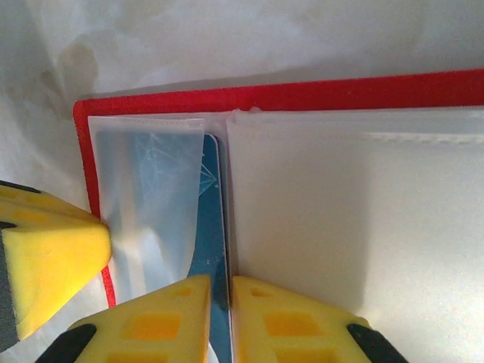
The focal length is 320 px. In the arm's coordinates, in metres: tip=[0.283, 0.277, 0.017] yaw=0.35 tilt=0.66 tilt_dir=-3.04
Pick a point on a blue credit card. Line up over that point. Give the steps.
Blue credit card: pixel (215, 215)
Where the gripper would land: (223, 291)
Gap right in the picture ~ -0.002 m
Gap up in the picture ~ 0.023 m
Picture right, in the arm's axes = (cos(yaw), sin(yaw)) = (cos(0.35), sin(0.35)) = (0.939, 0.343)
Picture up, in the arm's axes = (-sin(yaw), cos(yaw)) = (-0.343, 0.939)
Move = gap right * picture right + gap up * picture up = -0.002 * (0.939, 0.343) + 0.023 * (-0.343, 0.939) = (-0.010, 0.021) m
New position = tip + move = (0.283, 0.277) + (-0.010, 0.021) = (0.273, 0.298) m
Distance to move = sqrt((-0.010)**2 + 0.021**2) = 0.023 m
Lined up before the move (within 0.02 m)? 0.023 >= 0.02, so no
